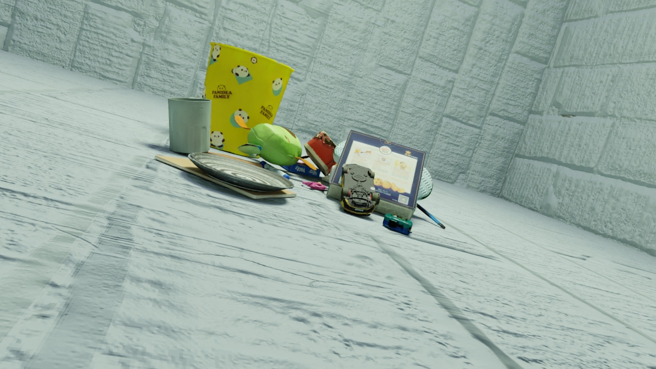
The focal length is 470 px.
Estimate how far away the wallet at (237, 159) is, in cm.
99.7
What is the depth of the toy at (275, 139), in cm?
110.0
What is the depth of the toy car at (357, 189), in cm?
91.0
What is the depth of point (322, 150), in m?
1.17
